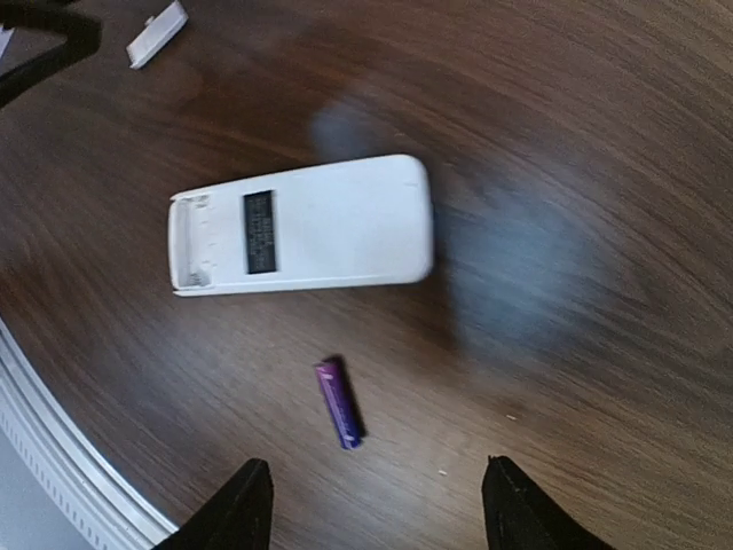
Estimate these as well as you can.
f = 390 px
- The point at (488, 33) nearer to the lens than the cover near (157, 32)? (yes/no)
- Yes
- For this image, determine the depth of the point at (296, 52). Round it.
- 7in
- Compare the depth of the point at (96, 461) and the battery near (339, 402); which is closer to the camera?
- The battery near (339, 402)
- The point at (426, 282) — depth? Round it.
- 7in
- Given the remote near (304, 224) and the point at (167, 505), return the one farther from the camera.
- The point at (167, 505)
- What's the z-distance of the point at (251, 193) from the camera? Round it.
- 7in
